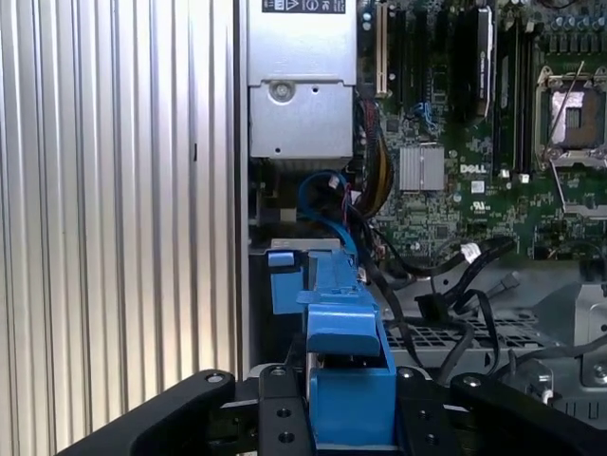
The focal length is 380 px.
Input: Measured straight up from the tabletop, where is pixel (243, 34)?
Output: Roughly 17.5 cm.
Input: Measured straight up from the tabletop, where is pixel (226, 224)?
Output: Roughly 0.0 cm.
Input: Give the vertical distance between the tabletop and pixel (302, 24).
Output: Roughly 17.0 cm.
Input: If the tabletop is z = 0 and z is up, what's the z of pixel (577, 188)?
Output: Roughly 2.6 cm.
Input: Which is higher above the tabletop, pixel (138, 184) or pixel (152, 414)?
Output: Pixel (152, 414).
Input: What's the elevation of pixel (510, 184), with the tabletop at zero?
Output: Roughly 3.3 cm.
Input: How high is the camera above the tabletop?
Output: Roughly 39.9 cm.
